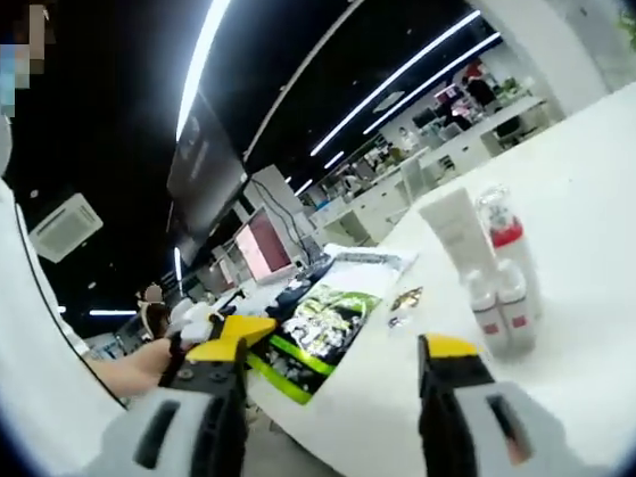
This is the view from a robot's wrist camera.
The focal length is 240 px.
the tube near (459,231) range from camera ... 0.2 meters
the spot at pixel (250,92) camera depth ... 2.6 meters
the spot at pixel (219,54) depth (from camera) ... 1.7 meters
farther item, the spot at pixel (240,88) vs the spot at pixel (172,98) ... the spot at pixel (240,88)
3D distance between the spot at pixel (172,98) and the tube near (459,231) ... 2.7 meters
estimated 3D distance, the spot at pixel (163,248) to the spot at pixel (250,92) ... 3.8 meters
